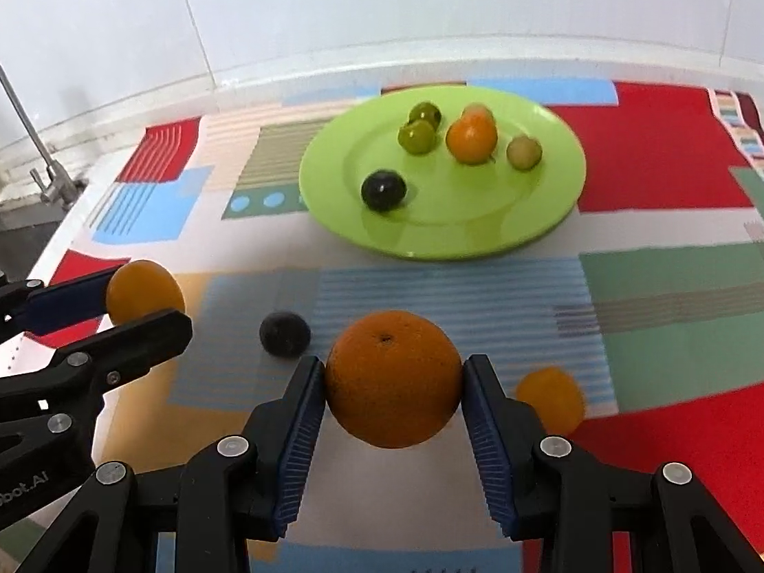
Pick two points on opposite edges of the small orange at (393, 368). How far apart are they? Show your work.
Physical span ≈ 4.0 cm
Edge pixels: (393, 310), (393, 448)
Apparent span = 448 − 310 = 138 px
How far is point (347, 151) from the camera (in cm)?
34.2
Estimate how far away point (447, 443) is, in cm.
18.9
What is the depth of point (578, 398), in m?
0.171
